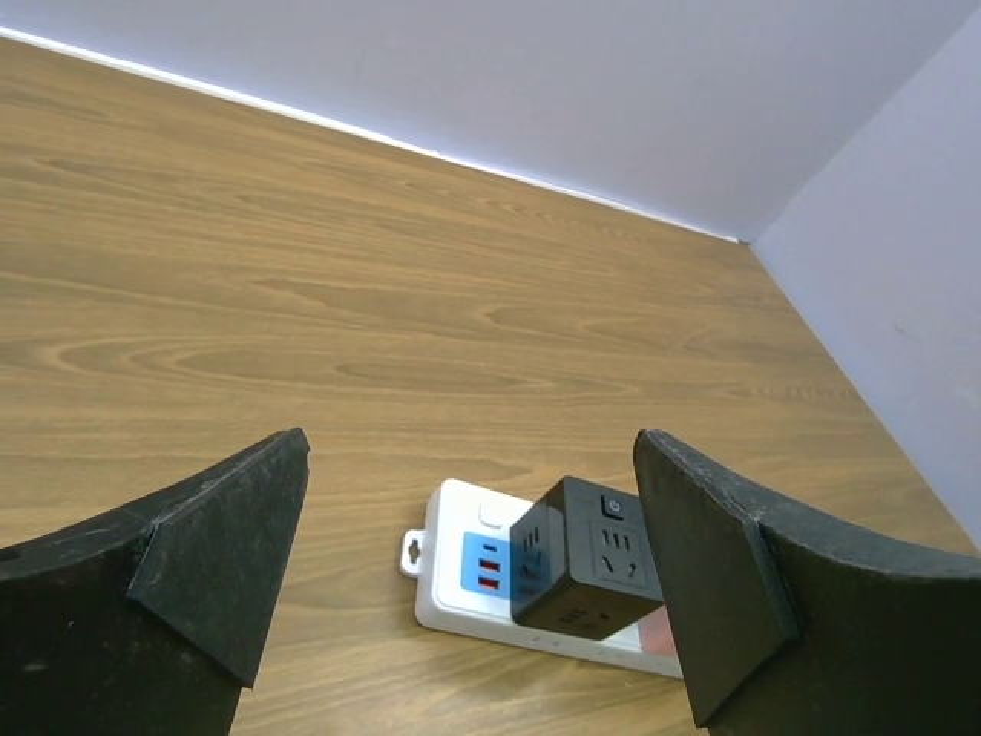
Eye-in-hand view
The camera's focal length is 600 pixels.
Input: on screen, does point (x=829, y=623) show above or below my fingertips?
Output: below
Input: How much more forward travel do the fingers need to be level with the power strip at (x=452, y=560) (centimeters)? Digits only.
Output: 4.3
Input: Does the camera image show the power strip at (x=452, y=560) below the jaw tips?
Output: yes
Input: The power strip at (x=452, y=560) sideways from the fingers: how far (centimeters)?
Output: left by 1.6
